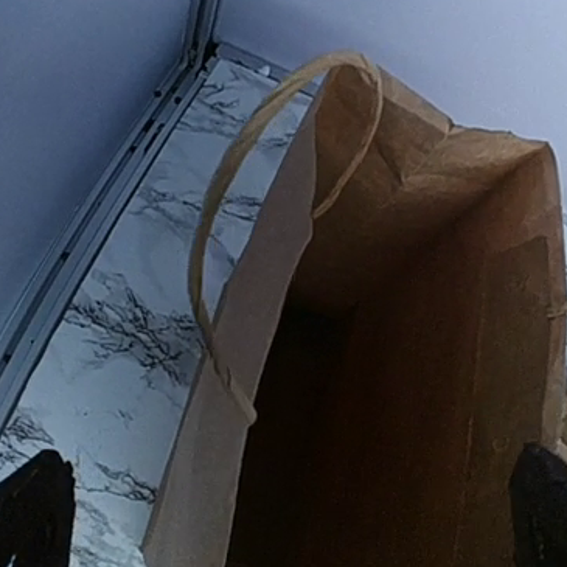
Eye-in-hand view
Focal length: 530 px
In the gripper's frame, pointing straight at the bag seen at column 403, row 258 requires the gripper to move down.
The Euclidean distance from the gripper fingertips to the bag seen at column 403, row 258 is 27.8 cm.
